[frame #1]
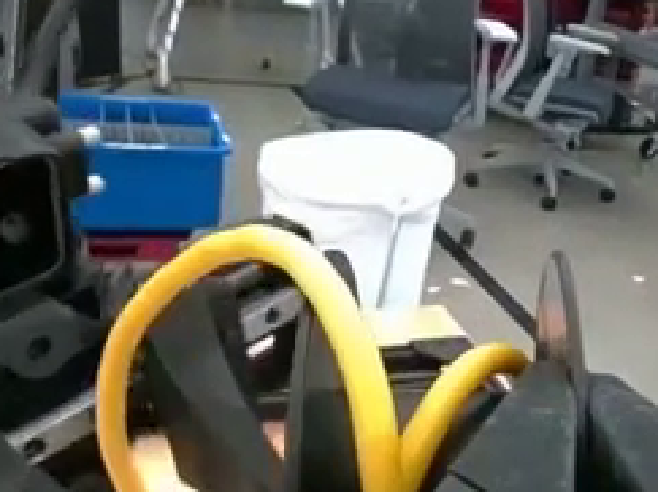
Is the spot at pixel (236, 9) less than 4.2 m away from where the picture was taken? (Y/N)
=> N.
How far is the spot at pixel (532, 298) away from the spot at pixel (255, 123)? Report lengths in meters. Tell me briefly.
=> ~1.68 m
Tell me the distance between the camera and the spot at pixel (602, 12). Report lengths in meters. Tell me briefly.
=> Around 3.76 m.
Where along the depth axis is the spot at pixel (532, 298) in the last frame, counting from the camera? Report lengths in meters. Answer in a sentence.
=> The camera is 2.77 m from the spot at pixel (532, 298) in the last frame.
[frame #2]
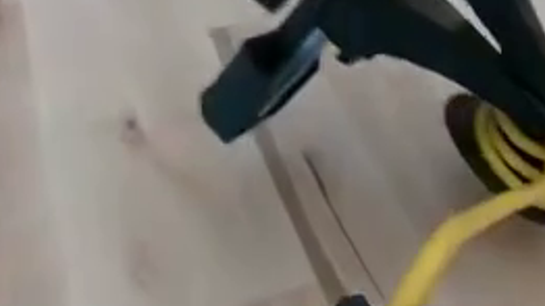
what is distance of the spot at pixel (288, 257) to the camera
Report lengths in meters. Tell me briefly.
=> Its depth is about 0.26 m.
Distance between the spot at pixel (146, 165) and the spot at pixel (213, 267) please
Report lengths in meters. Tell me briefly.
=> That's roughly 0.06 m.
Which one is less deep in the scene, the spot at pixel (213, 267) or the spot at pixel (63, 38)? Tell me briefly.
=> The spot at pixel (213, 267), it seems.
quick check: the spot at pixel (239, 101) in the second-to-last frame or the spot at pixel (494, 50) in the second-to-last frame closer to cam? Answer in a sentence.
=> It looks like the spot at pixel (494, 50) in the second-to-last frame is nearer.
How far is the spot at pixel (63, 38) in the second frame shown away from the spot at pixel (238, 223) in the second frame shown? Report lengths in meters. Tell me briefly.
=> They're about 0.16 m apart.
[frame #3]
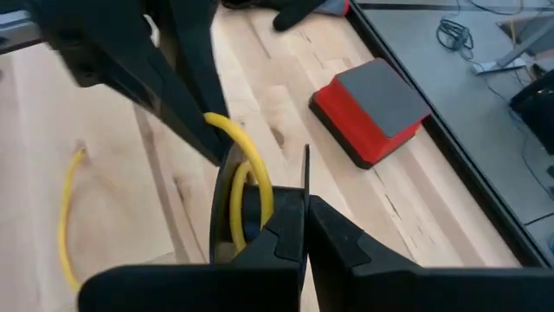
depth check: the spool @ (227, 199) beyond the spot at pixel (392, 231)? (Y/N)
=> N.
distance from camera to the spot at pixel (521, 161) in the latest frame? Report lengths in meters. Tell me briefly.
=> Maybe 1.71 m.
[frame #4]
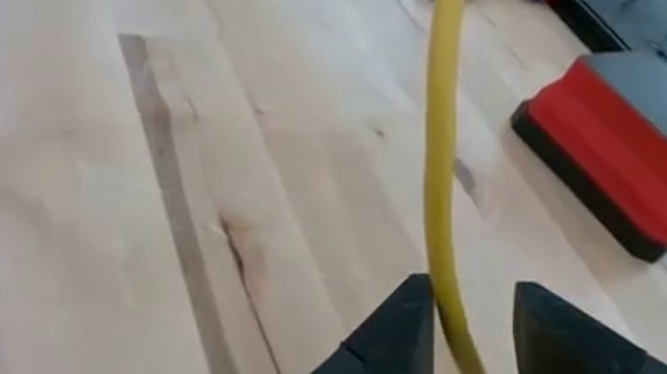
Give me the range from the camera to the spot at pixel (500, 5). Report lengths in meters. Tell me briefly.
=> Close to 0.44 m.
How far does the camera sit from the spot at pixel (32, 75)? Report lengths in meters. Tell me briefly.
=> Close to 0.22 m.
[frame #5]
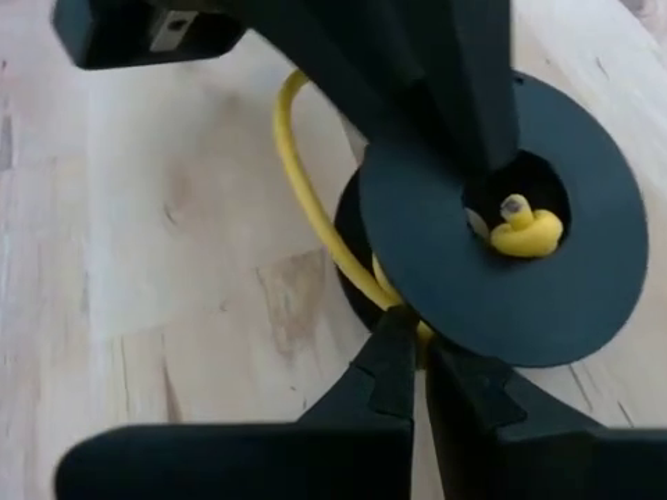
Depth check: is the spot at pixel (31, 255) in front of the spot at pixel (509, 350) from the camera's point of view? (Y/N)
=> N.
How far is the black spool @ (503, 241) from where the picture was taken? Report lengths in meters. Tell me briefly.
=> Roughly 0.09 m from the viewpoint.
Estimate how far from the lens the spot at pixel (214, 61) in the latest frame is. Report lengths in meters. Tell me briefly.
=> Roughly 0.19 m from the viewpoint.
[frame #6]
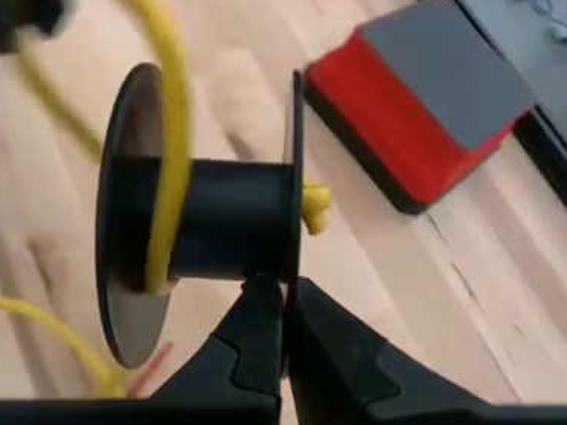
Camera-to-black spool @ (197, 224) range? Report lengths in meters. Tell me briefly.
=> Depth: 0.11 m.
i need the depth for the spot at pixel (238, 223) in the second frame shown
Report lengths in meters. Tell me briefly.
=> Looks like 0.27 m.
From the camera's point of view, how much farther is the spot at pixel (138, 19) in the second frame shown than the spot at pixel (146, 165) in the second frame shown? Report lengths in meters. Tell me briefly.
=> Close to 0.07 m.
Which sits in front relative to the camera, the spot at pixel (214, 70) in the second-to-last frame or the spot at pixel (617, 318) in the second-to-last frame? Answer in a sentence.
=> The spot at pixel (617, 318) in the second-to-last frame is nearer.
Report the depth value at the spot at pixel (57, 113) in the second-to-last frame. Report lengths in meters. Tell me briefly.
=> Approximately 0.18 m.
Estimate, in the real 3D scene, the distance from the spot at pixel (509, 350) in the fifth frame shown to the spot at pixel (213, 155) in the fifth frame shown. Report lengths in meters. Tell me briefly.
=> Best guess: 0.12 m.
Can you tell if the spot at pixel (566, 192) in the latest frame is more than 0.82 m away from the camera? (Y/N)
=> N.
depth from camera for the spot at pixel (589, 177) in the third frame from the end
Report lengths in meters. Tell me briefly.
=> I'd estimate 0.28 m.
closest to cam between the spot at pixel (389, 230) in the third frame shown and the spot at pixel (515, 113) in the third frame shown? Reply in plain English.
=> Going with the spot at pixel (389, 230) in the third frame shown.
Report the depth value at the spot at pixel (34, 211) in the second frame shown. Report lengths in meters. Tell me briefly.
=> It's 0.29 m away.
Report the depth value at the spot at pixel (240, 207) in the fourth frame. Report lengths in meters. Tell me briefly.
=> About 0.21 m.
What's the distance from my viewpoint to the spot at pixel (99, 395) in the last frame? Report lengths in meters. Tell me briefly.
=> That's 0.19 m.
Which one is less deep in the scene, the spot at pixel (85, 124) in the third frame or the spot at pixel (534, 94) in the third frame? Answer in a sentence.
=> The spot at pixel (85, 124) in the third frame is the nearer one.
